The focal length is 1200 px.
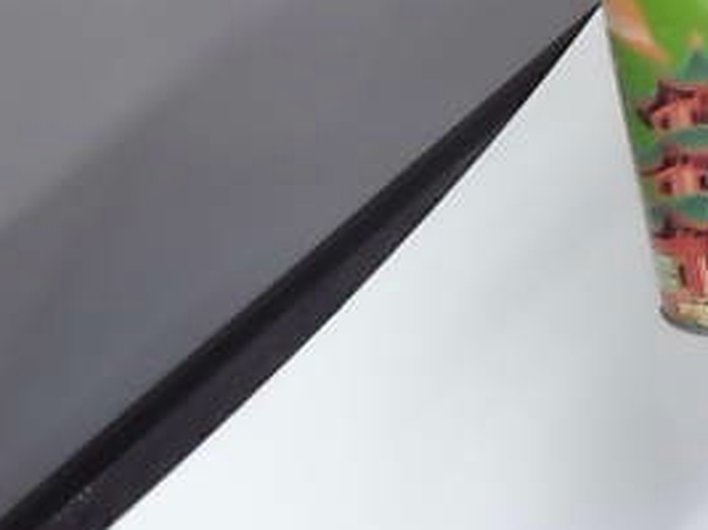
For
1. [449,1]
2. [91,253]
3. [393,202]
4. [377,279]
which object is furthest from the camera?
[393,202]

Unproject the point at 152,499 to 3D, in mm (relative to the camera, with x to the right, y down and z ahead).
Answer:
(-82, 96, 487)

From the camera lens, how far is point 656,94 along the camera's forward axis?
35.2cm

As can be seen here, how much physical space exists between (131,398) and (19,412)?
14.7 cm

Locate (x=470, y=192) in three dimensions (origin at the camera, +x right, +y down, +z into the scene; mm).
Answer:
(54, -34, 563)

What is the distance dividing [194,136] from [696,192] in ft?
2.214

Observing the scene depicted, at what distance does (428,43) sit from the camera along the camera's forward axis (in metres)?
1.173

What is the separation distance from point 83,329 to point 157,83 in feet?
0.799

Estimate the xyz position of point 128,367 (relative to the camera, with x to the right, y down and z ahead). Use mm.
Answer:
(-211, 96, 1116)

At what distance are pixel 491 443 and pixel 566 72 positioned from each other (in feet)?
0.659

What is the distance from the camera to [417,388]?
0.511m

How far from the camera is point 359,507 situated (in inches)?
19.07

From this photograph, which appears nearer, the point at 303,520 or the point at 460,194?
the point at 303,520

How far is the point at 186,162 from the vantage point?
0.996 metres

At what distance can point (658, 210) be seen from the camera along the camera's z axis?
365 mm

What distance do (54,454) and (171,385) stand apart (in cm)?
14.1

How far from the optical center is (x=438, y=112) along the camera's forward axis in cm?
128.0

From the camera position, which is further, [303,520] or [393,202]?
[393,202]

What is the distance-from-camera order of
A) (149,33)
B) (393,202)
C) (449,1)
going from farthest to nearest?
(393,202)
(449,1)
(149,33)

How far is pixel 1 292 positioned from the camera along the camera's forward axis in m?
0.915

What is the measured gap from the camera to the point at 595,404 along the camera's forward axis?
50.6cm

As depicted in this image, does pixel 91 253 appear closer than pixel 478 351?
No

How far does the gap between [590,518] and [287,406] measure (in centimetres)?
12.8
